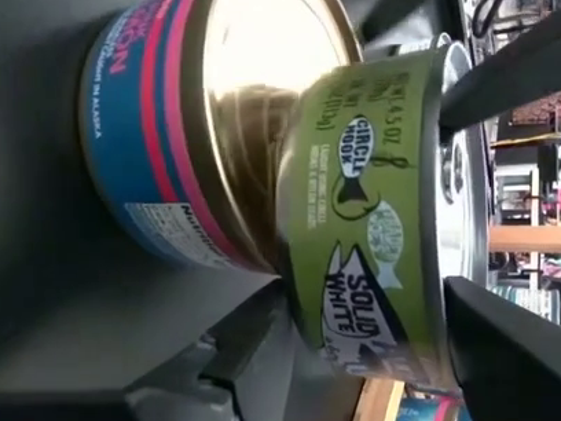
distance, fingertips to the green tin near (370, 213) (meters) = 0.033
